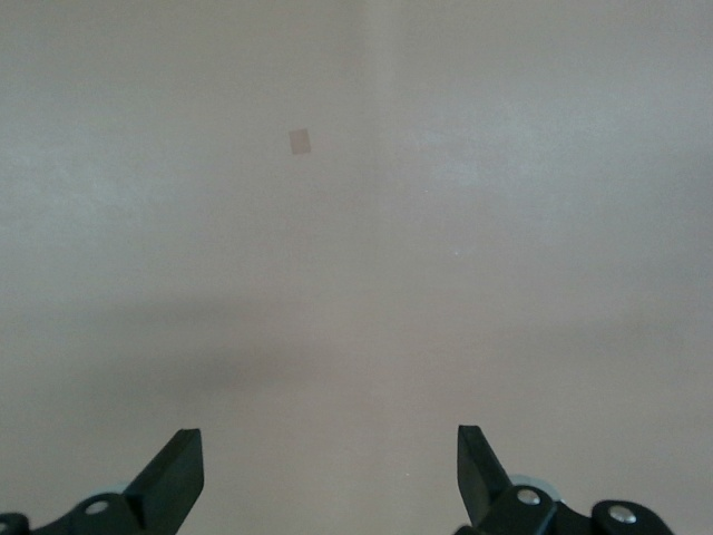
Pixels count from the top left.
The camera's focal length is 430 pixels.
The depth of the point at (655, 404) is 24 inches.
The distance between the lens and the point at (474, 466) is 5 inches.
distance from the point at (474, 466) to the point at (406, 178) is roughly 18 inches
